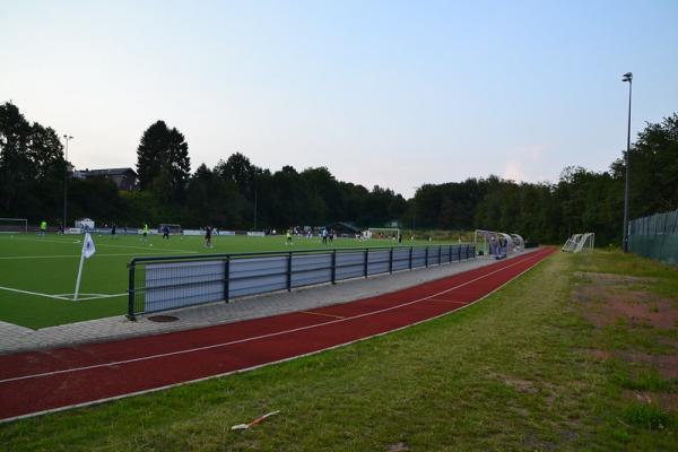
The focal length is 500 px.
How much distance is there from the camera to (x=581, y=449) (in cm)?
424

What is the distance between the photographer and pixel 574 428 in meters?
4.72

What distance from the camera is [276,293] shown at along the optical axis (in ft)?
48.0

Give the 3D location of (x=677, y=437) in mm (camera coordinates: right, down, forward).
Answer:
(3063, 1918, 4500)

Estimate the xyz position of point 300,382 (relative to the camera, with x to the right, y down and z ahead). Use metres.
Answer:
(-0.48, 1.91, 6.08)

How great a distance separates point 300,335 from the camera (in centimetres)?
933

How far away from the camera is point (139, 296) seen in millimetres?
10797

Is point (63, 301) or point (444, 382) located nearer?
point (444, 382)

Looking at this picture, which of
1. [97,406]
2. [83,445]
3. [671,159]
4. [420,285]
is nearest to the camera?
[83,445]

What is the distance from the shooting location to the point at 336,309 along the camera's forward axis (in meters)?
12.5

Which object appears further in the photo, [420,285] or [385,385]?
[420,285]

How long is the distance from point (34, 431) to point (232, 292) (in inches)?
331

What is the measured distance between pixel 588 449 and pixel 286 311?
8316 millimetres

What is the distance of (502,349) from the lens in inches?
307

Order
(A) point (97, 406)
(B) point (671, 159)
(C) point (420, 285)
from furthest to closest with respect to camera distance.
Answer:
(B) point (671, 159)
(C) point (420, 285)
(A) point (97, 406)

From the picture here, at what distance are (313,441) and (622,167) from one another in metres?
86.7

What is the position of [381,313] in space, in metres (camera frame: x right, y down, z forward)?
(1.03, 2.12, 12.04)

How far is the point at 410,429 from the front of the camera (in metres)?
4.57

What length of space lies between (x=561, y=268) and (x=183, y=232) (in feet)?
197

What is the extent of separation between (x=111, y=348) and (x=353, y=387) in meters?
4.25

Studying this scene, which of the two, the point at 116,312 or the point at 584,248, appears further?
the point at 584,248

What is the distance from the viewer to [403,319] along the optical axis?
11422mm

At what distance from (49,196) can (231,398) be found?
76.1 meters
